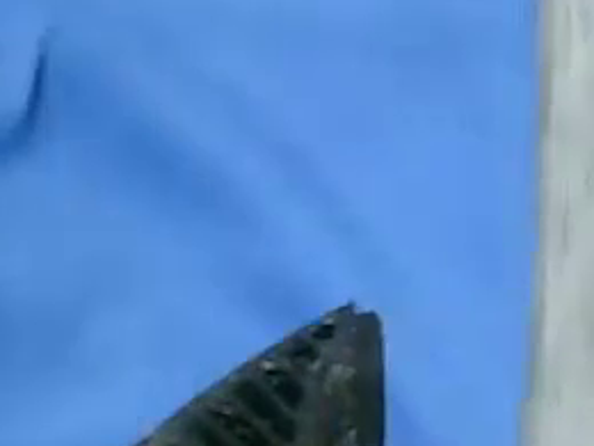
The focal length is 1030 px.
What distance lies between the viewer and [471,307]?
0.204 m

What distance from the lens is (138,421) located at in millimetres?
208

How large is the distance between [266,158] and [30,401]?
0.065 meters

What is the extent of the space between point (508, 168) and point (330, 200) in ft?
0.116

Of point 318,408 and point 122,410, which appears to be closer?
point 318,408

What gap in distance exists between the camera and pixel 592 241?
0.203m

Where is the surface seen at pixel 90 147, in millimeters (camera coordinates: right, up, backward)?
(-38, 14, -202)

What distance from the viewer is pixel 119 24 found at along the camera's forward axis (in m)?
0.198

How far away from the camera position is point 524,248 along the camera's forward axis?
0.663ft

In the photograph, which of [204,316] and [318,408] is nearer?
[318,408]

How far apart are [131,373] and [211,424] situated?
0.100 m

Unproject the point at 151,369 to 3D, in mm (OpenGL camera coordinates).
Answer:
(-27, -28, -207)

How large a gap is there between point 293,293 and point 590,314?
60mm

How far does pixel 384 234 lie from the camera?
0.663ft

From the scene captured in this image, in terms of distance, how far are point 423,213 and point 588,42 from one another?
47 millimetres

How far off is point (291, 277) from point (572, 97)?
65 millimetres

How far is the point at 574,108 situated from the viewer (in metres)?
0.199

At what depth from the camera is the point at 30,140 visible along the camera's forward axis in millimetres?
203

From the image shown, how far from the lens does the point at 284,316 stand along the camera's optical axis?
204 millimetres

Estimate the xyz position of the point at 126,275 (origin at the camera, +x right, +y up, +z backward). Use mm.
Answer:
(-32, -10, -206)
